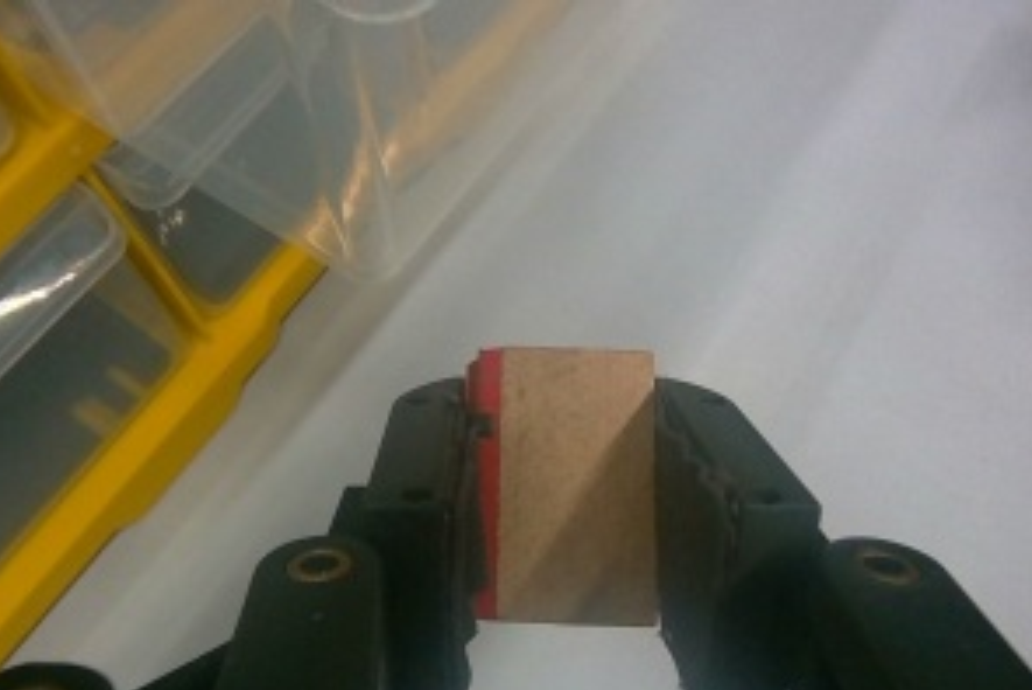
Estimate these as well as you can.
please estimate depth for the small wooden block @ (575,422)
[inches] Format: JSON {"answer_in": 3.5}
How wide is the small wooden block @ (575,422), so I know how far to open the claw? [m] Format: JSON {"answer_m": 0.018}
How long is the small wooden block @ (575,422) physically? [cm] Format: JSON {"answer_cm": 3.2}
